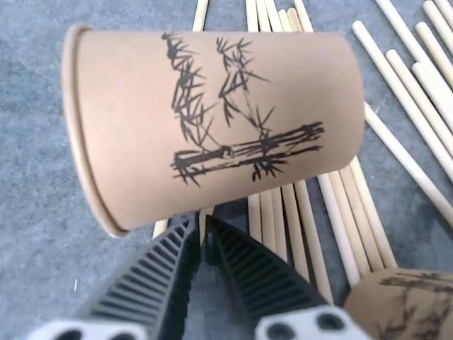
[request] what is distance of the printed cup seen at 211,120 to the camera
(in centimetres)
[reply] 7.9 centimetres
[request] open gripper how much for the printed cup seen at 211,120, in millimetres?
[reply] 48 millimetres
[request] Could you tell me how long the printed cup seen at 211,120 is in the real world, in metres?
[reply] 0.078 metres
